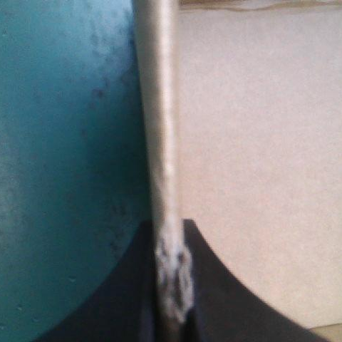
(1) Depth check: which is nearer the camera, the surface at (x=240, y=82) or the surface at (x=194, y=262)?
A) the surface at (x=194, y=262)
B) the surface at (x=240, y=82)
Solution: A) the surface at (x=194, y=262)
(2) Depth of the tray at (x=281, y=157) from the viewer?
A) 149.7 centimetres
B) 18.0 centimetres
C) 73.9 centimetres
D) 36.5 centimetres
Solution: B) 18.0 centimetres
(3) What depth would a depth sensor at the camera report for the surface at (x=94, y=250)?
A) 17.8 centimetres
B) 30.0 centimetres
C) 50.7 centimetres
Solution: A) 17.8 centimetres
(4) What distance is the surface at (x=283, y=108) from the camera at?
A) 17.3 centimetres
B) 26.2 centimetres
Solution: A) 17.3 centimetres
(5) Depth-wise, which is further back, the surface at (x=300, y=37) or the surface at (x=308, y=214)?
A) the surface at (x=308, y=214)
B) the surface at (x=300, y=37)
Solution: A) the surface at (x=308, y=214)
